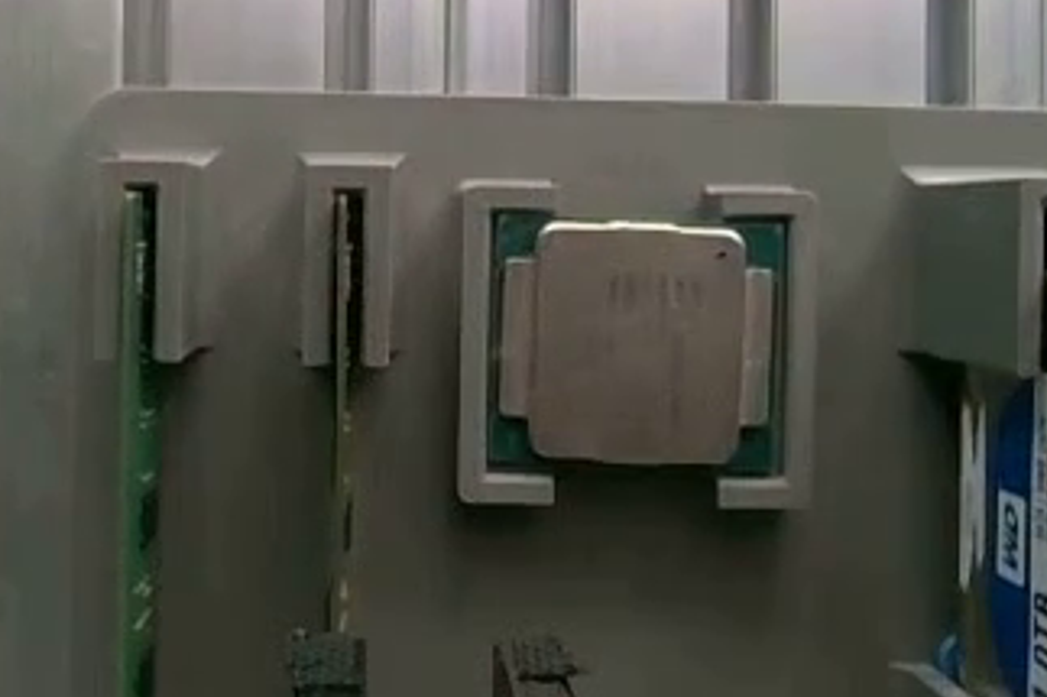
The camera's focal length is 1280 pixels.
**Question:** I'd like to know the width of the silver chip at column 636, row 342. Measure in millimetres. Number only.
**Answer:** 38

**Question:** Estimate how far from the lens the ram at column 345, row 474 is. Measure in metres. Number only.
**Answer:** 0.225

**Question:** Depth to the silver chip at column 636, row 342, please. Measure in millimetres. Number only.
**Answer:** 230

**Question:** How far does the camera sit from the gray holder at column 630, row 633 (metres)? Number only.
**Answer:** 0.243

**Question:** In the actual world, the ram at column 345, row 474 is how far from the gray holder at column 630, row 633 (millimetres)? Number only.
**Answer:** 67

